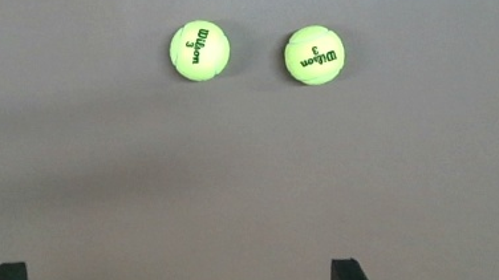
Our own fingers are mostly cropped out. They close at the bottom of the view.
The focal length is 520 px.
Input: How much up-down offset separates the tennis ball at (201, 44) from the TCP's approach line in the tool frame?
a) 55 mm down
b) 55 mm up
Output: b
Input: Determine the axial distance between the fingertips and the tennis ball at (201, 44).
a) 124 mm
b) 753 mm
c) 226 mm
d) 413 mm
Output: d
